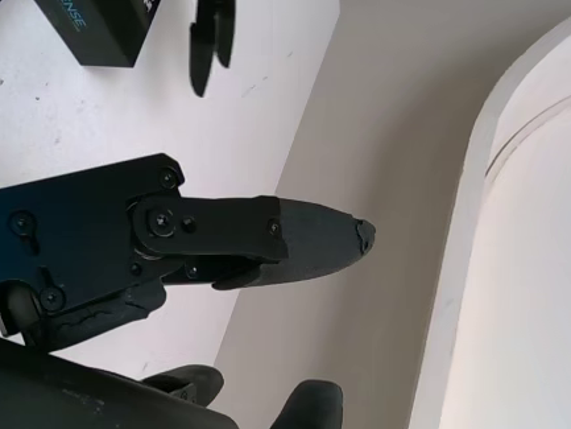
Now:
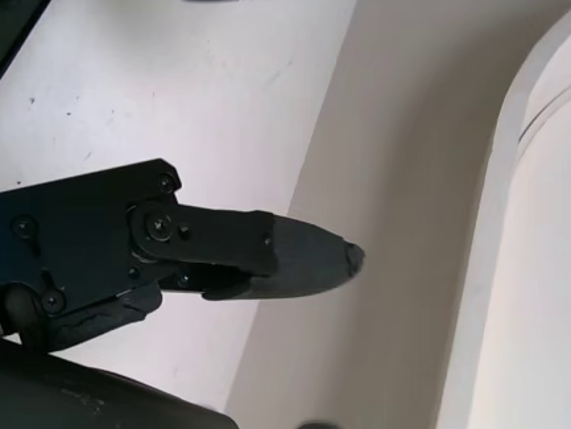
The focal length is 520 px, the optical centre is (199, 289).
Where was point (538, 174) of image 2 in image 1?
[509, 196]
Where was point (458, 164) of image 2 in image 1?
[431, 182]
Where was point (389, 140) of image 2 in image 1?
[366, 157]
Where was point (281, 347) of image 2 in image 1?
[252, 353]
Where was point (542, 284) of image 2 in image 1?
[510, 301]
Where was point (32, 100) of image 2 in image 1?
[0, 82]
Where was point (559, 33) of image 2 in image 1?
[527, 62]
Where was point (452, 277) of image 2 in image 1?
[422, 290]
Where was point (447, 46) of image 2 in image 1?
[424, 71]
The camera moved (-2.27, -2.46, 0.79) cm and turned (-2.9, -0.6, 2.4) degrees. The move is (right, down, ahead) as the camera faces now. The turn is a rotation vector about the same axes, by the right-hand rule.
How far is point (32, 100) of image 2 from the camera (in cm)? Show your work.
In image 1: (0, 82)
Lens distortion: small
Corrected for the turn = (0, 82) rotated by (2.9, 0.6, -2.4) degrees = (-7, 60)
Parallax in y = 60 - 100 = -40 px
Pixels from centre = 60 - 289 = -229 px
Depth = (focal length * move down - pixels from centre * move ahead) / parallax = (520 * (-2.46) - (-229) * 0.79) / (-40) = (-1279.2 - (-180.91)) / (-40) = -1098.29 / (-40) = 27.5 cm
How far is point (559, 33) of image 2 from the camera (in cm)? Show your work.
In image 1: (527, 62)
Lens distortion: small
Corrected for the turn = (527, 62) rotated by (2.9, 0.6, -2.4) degrees = (532, 14)
Parallax in x = 532 - 559 = -27 px
Pixels from centre = 532 - 199 = 333 px
Depth = (focal length * move right - pixels from centre * move ahead) / parallax = (520 * (-2.27) - 333 * 0.79) / (-27) = (-1180.4 - 263.07) / (-27) = -1443.47 / (-27) = 53.5 cm
